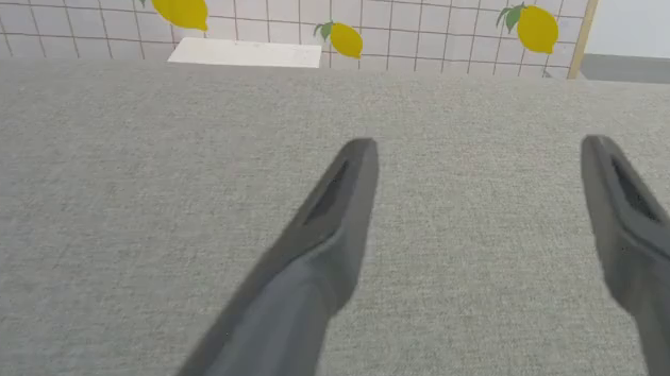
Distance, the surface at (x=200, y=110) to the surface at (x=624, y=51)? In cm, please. 103.6 centimeters
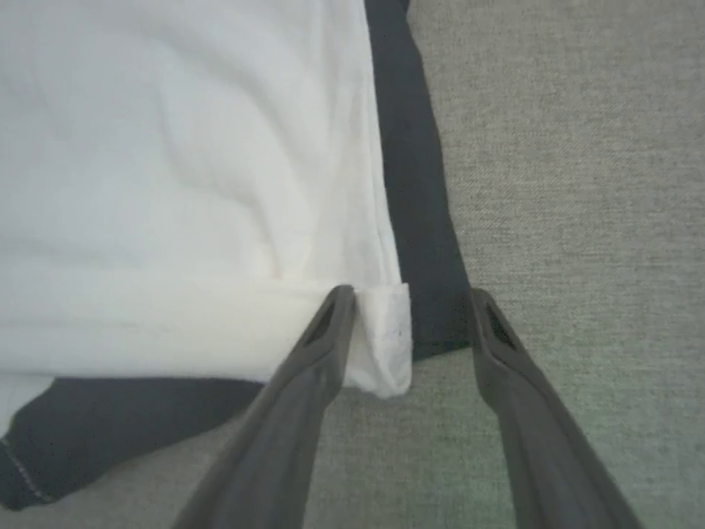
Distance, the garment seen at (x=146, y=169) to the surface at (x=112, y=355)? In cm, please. 7.0 centimeters
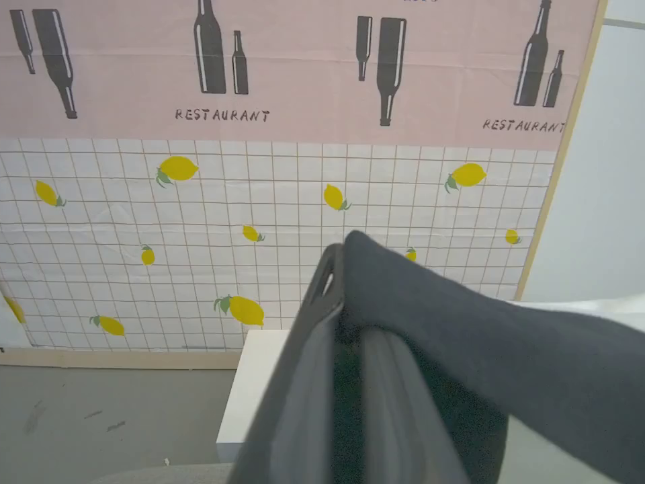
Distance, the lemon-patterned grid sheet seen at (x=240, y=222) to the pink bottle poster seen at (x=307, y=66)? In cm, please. 33.8 centimeters
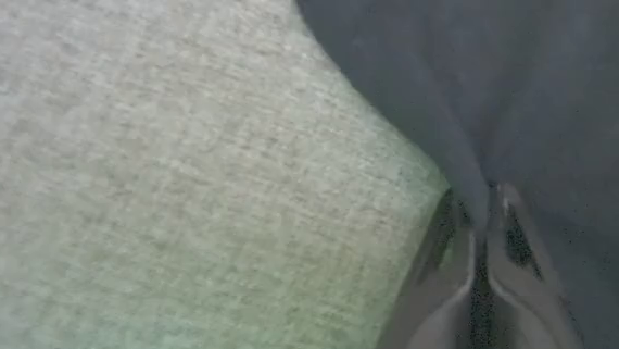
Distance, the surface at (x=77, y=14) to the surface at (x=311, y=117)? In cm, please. 5.0 centimeters
